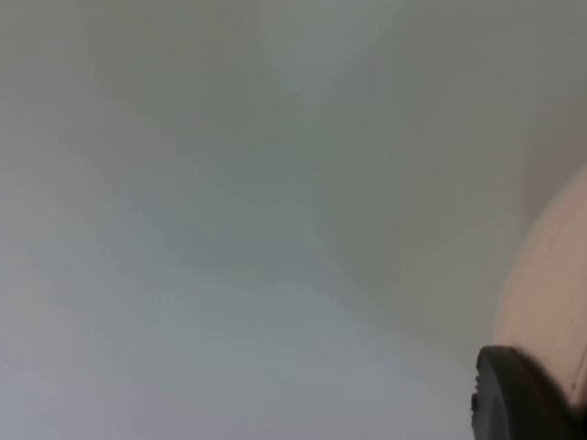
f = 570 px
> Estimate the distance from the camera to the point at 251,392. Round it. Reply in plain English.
Roughly 0.22 meters from the viewpoint.
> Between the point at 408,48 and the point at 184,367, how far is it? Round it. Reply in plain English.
0.14 meters or so.
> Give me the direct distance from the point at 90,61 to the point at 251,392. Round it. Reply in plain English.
Straight line: 0.14 meters.
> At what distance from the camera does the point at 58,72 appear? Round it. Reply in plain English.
Its depth is about 0.20 meters.
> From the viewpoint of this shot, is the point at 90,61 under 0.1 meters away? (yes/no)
No
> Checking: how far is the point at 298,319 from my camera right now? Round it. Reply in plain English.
About 0.22 meters.
